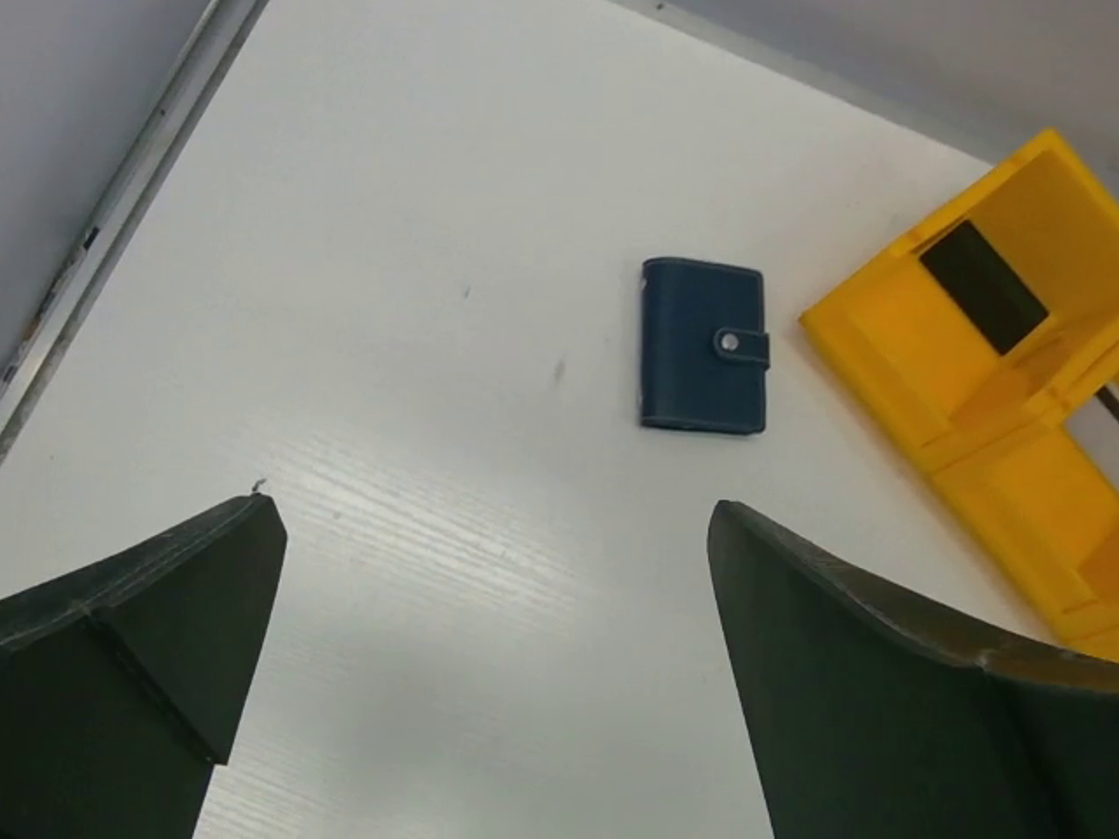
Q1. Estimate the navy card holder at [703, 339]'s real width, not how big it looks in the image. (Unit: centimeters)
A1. Maybe 7.6 cm.

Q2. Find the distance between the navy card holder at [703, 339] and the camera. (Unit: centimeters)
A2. Approximately 45.1 cm.

